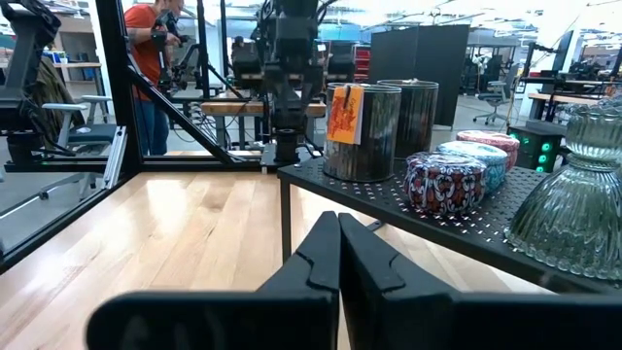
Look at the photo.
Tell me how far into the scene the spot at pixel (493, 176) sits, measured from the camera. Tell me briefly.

About 0.300m from the camera.

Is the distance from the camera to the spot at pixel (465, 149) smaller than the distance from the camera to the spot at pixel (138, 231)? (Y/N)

Y

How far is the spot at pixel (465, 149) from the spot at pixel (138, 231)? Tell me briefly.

Around 0.466m.

